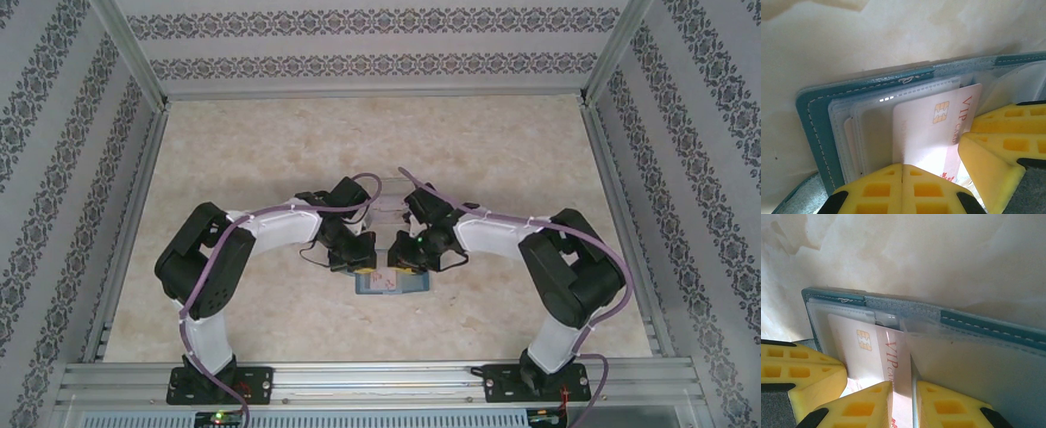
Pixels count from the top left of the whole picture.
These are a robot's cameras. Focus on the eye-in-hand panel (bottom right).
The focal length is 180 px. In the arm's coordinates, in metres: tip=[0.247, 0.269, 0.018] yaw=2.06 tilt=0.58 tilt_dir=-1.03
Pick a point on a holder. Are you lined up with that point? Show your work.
Holder: pixel (983, 325)
Going straight down, the gripper lands at: (905, 388)
Error right in the image ≈ 0.030 m
Error up in the image ≈ 0.044 m
Image right, in the arm's axes = (cos(yaw), sin(yaw)) = (cos(2.06), sin(2.06)) = (-0.470, 0.883)
Image up, in the arm's axes = (-sin(yaw), cos(yaw)) = (-0.883, -0.470)
Move = error right × image right + error up × image up = 0.030 × (-0.470, 0.883) + 0.044 × (-0.883, -0.470) = (-0.053, 0.006) m
Target = tip + move = (0.247, 0.269) + (-0.053, 0.006) = (0.194, 0.275) m
Length of the move = √((-0.053)² + 0.006²) = 0.053 m
Lined up (within 0.02 m)? 0.053 ≥ 0.02, so no
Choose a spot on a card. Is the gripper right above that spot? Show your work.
Card: pixel (846, 343)
Going straight down, the gripper lands at: (905, 388)
Error right in the image ≈ -0.041 m
Error up in the image ≈ 0.015 m
Image right, in the arm's axes = (cos(yaw), sin(yaw)) = (cos(2.06), sin(2.06)) = (-0.470, 0.883)
Image up, in the arm's axes = (-sin(yaw), cos(yaw)) = (-0.883, -0.470)
Move = error right × image right + error up × image up = -0.041 × (-0.470, 0.883) + 0.015 × (-0.883, -0.470) = (0.006, -0.043) m
Target = tip + move = (0.247, 0.269) + (0.006, -0.043) = (0.253, 0.226) m
Length of the move = √(0.006² + (-0.043)²) = 0.043 m
Lined up (within 0.02 m)? 0.043 ≥ 0.02, so no
